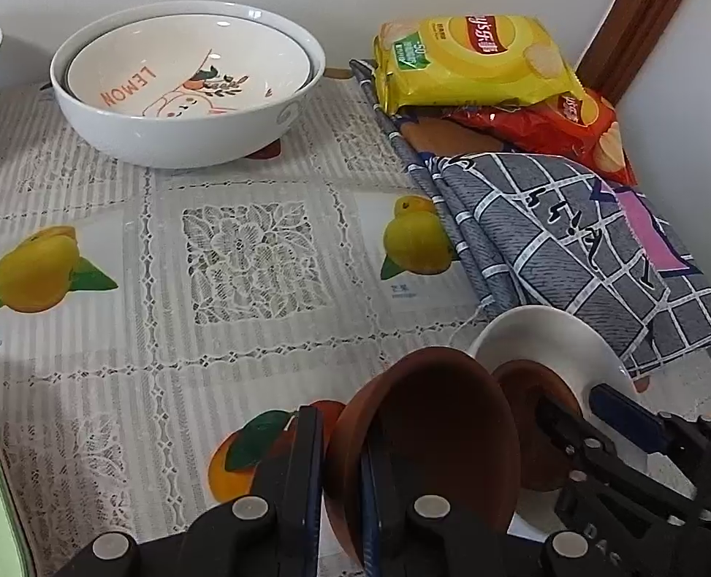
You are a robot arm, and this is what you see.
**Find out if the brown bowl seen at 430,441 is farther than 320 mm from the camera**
no

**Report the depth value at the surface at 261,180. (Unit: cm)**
29.7 cm

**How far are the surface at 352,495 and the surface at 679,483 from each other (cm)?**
30.6 cm

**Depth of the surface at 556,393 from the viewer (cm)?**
21.7 cm

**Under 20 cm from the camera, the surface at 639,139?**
no

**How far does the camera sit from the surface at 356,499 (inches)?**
3.7 in

